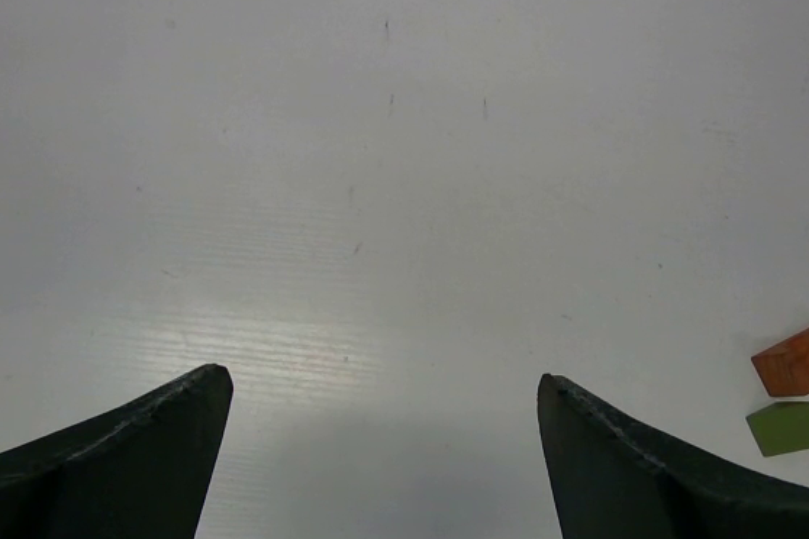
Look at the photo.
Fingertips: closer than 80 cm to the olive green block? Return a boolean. true
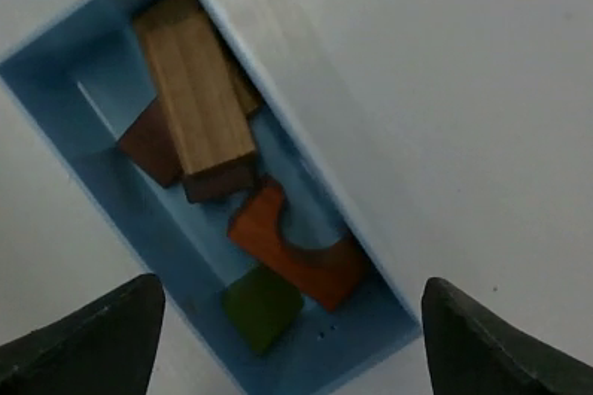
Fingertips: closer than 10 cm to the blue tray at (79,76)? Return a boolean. false
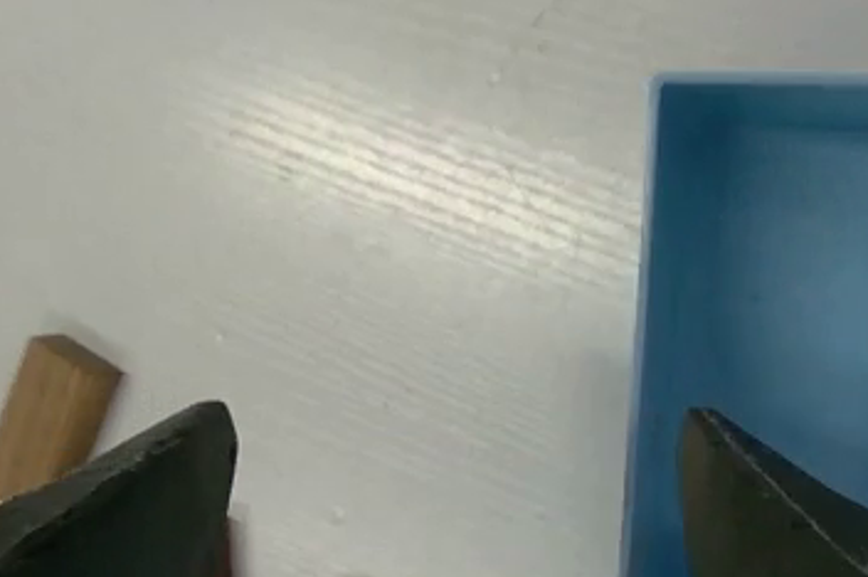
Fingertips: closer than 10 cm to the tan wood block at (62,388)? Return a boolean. false
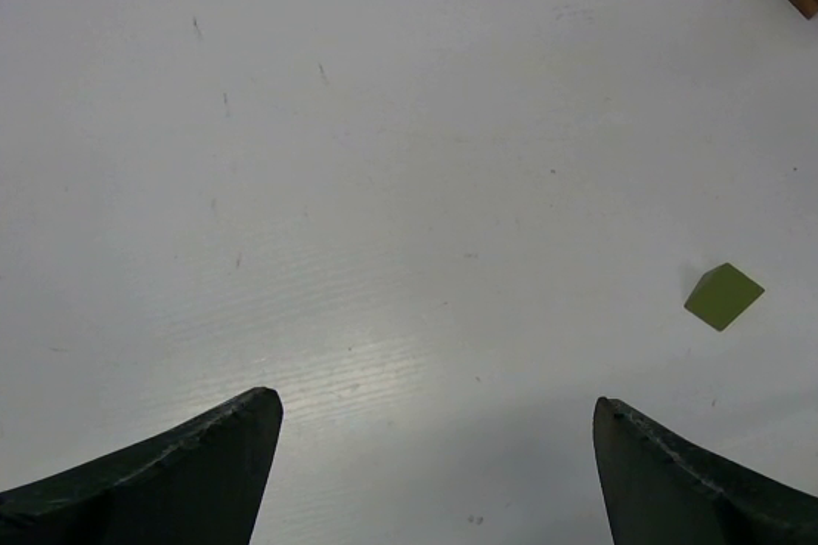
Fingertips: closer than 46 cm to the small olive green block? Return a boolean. true
